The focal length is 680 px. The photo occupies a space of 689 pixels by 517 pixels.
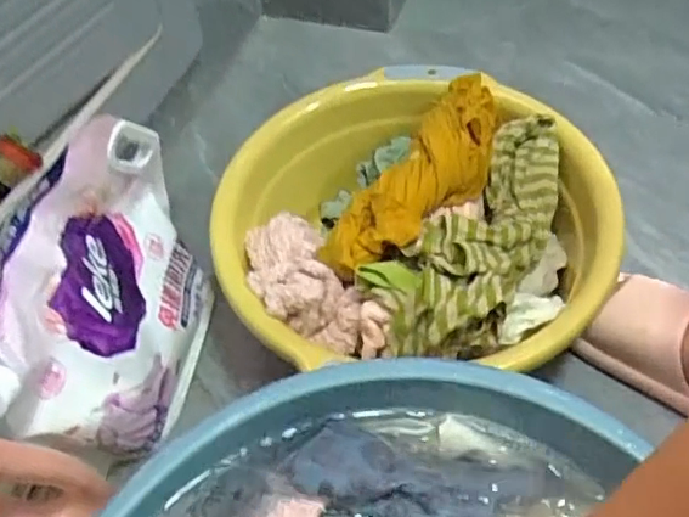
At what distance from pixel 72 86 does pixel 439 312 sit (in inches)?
25.89

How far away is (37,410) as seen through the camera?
0.54 meters

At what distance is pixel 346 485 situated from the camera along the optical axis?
46.4 cm

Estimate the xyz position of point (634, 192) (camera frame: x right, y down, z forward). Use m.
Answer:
(0.339, -0.076, 0.787)

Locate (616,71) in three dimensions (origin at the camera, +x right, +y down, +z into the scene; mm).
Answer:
(374, -257, 925)

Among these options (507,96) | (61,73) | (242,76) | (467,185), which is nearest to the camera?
(467,185)

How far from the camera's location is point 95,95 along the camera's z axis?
80.0 cm

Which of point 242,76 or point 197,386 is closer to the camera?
point 197,386

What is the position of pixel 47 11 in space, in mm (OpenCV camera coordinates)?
(-360, -300, 841)

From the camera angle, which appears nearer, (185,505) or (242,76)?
(185,505)

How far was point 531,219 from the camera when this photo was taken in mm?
607

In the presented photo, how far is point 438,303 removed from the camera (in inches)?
20.51

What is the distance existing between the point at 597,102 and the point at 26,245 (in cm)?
70.6

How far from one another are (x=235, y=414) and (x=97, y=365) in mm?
163

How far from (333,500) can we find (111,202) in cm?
34.3

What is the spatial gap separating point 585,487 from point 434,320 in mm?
160

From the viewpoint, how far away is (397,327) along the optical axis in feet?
1.73

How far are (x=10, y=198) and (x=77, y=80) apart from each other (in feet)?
1.06

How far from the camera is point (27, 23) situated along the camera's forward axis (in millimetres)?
854

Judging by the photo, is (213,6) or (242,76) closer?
(213,6)

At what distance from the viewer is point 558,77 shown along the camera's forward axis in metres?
0.92

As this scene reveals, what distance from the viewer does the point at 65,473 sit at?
0.50m

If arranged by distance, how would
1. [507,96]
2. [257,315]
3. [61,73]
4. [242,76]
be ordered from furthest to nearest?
[242,76] > [61,73] > [507,96] > [257,315]
